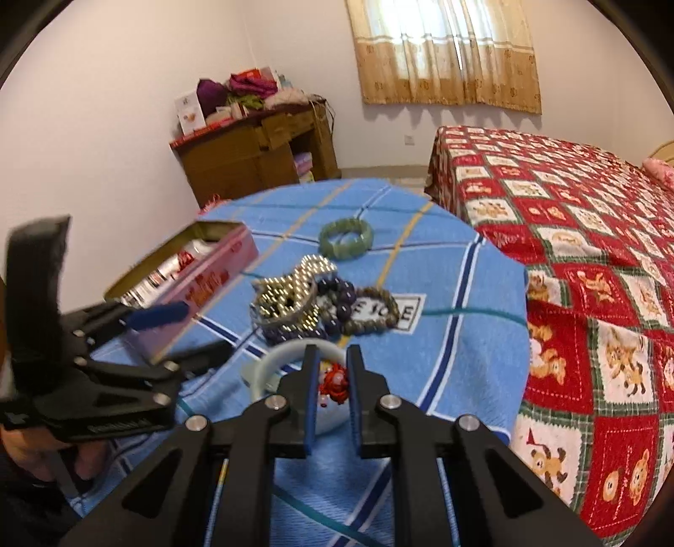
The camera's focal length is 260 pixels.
point (x=283, y=252) observed depth - 12.1in
point (x=402, y=203)/point (x=242, y=174) farther from lens - point (x=242, y=174)
point (x=254, y=421) distance from lens - 2.6in
depth to point (x=205, y=468) - 2.1in
depth at point (x=310, y=171) - 72.1in
point (x=471, y=362) distance to camera - 5.1in
